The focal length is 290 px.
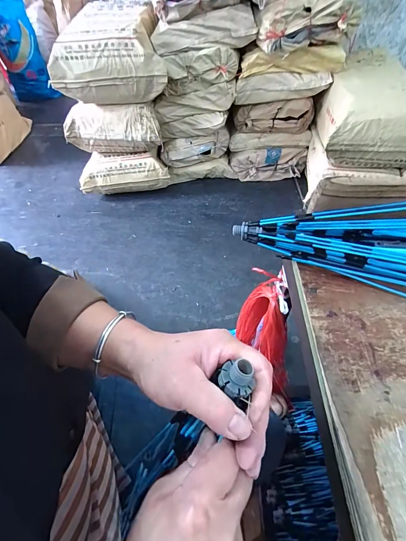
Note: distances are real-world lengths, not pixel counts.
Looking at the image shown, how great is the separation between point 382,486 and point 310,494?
49.8cm

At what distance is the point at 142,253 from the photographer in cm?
148.6

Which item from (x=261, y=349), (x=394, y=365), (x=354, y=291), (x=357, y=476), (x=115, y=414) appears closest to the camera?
(x=357, y=476)

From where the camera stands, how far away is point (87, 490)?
272 mm

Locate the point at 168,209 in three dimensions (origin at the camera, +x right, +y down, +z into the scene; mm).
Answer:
(-209, -373, 1672)

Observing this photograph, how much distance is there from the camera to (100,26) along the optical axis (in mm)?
1340

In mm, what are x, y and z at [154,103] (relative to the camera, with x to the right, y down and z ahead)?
(-278, -950, 1528)

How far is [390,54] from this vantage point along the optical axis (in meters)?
1.69

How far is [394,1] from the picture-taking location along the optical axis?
141.0 cm

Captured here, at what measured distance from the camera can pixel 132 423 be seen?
15.07 inches

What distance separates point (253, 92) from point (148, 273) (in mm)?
1085

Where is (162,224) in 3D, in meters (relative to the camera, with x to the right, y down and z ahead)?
(-0.236, -0.273, 1.606)

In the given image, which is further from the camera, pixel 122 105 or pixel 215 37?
pixel 122 105

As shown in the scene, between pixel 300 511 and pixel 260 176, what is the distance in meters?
1.62

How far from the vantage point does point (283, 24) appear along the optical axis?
1.15 m

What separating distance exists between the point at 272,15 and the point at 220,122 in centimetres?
50.8

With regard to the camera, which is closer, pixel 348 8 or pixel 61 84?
pixel 348 8

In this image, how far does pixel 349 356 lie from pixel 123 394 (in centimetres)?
29.0

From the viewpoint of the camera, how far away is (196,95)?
1.46 meters

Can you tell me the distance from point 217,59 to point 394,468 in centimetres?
159.3

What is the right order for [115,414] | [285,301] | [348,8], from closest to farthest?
[115,414]
[285,301]
[348,8]

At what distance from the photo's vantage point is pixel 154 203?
1.70m

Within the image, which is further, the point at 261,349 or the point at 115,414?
the point at 261,349
